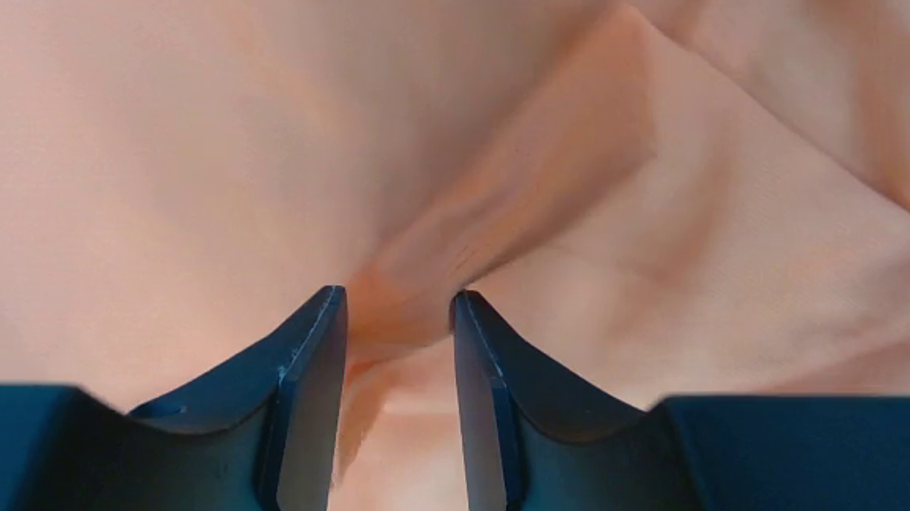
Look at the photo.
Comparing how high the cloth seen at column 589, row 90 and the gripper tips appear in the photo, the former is higher.
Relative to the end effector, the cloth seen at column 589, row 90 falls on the right.
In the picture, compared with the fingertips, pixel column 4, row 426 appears lower.
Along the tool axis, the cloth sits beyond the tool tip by 1.4 in.
